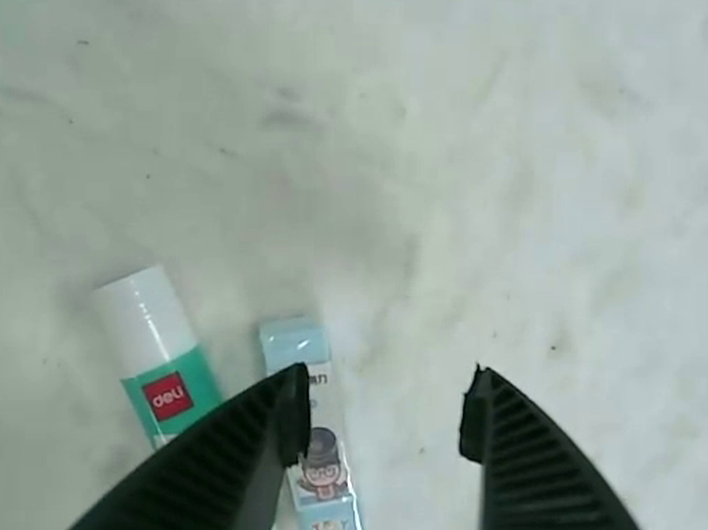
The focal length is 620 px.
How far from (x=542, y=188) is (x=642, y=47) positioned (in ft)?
0.142

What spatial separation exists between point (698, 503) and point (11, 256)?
0.194 metres

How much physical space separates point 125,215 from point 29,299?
3.2 cm

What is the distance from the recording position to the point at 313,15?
0.513 feet

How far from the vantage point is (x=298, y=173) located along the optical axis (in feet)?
0.521

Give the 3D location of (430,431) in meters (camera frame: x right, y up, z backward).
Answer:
(0.021, -0.045, -0.167)

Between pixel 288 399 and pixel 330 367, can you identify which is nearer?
pixel 288 399

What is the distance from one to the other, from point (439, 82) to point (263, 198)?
53 mm

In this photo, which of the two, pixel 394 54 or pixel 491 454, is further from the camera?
pixel 394 54

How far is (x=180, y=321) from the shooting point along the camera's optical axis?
15.5 cm

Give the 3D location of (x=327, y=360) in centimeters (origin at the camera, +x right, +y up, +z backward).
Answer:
(-0.7, -2.4, -15.4)

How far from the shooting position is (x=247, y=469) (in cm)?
10.0

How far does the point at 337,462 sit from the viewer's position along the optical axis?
0.511 ft

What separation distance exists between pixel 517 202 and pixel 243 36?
0.081 meters

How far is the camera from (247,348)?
15.9 centimetres

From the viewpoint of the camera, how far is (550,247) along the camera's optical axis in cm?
16.5

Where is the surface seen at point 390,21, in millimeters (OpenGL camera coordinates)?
(9, 60, -158)

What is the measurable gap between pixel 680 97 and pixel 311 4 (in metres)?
0.098

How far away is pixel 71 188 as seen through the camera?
0.506 feet

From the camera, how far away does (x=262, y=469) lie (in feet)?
0.345

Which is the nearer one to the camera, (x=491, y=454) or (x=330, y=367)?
(x=491, y=454)
